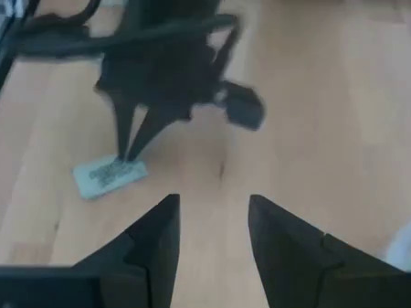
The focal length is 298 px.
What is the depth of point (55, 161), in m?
0.275
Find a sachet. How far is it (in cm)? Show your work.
Position in the image: (110, 175)
Endpoints: (77, 184), (144, 162)
Size in the image = √((144 - 77)² + (184 - 162)²) = 71 px
True size ≈ 6.3 cm
Distance from the camera = focal length × true size / size in the image = 298 × 6.3 / 71 = 26.4 cm
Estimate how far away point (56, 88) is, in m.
0.314
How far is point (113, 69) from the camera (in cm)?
21.3
